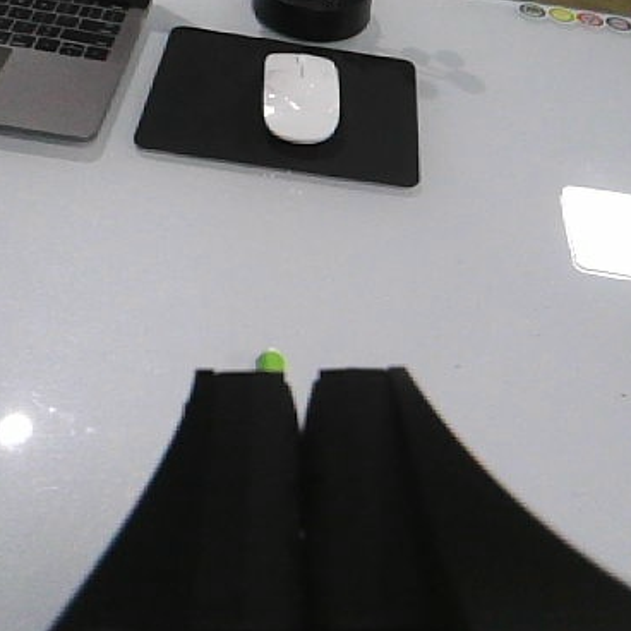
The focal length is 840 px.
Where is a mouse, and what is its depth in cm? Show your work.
Pixel: (299, 81)
Edge pixels: (263, 98), (338, 98)
Size in pixels = 338 − 263 = 75 px
Real size ≈ 5.7 cm
Distance = focal length × real size ÷ size in pixels = 840 × 5.7 ÷ 75 = 63.8 cm
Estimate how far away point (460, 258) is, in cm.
56.0
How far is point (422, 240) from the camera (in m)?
0.567
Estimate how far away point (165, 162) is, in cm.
59.3
